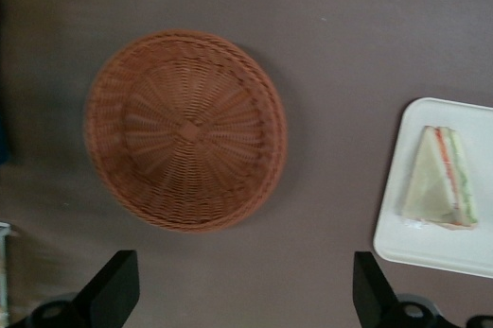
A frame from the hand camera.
Estimate the left/right move needed to align the gripper with the basket @ (185, 127). Answer in centimeters. No need to be exact. left: 12 cm
I need the approach-axis distance from the fingertips to the basket @ (185, 127). Answer in centimeters. No need to be exact. 40 cm
